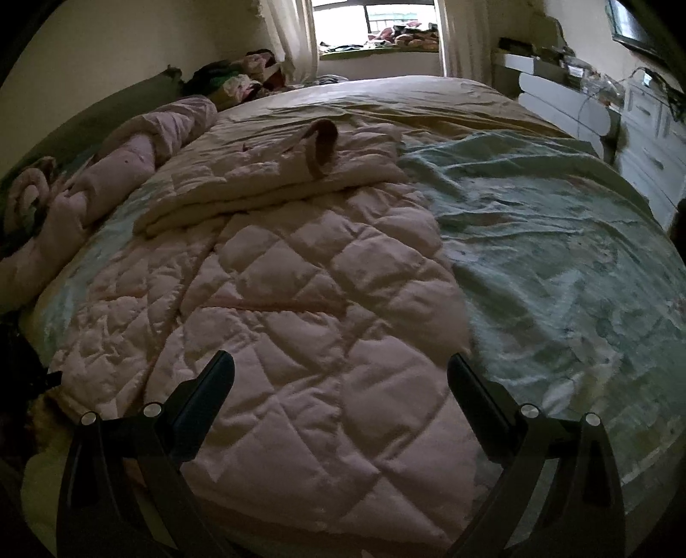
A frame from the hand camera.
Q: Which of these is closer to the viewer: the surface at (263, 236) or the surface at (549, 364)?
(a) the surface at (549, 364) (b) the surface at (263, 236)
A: a
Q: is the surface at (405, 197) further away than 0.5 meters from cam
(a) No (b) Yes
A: a
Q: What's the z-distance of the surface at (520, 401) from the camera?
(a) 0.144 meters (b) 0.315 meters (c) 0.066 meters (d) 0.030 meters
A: a
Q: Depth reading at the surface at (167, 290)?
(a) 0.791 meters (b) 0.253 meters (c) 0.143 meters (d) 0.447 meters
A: b
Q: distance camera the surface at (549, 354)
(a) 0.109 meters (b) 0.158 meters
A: b
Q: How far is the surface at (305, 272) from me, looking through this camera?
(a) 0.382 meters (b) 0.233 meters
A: b
